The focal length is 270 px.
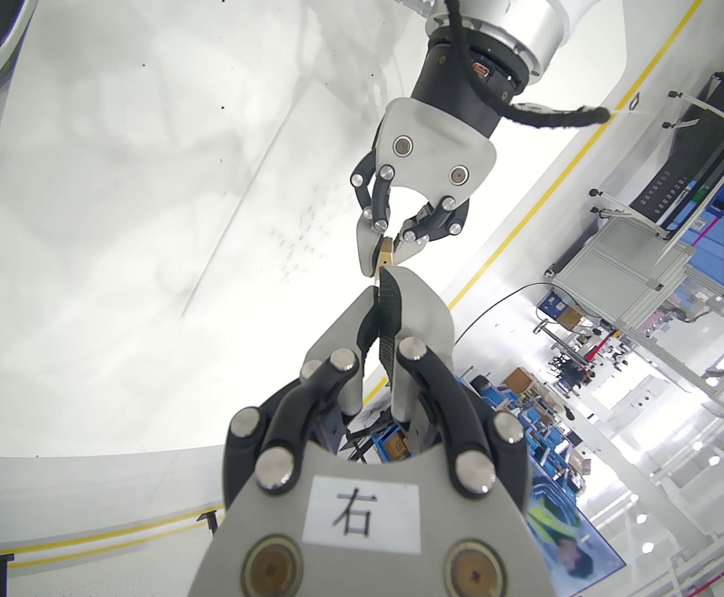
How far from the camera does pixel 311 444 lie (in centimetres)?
6.6

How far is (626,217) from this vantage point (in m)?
2.33

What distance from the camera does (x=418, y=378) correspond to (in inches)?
3.12

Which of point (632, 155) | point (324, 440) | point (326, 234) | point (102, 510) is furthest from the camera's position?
point (632, 155)

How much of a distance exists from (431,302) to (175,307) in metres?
0.31

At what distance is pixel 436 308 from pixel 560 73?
474mm

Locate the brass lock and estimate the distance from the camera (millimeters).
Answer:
(387, 250), 179 millimeters

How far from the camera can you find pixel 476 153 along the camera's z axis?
0.16 metres

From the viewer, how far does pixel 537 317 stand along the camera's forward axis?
373.6 centimetres

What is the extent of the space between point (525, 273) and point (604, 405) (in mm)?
3762

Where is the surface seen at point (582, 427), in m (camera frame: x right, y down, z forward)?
(3.516, 2.368, 4.276)

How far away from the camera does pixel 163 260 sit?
26.5cm

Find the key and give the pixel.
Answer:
(377,275)

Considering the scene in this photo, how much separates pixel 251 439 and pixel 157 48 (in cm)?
26.8

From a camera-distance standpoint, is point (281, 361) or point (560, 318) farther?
point (560, 318)

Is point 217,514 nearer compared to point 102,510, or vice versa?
point 102,510

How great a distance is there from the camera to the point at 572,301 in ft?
9.70

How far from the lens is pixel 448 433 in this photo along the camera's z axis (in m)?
0.07

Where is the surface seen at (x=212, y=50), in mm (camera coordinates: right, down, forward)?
(-121, -179, 192)
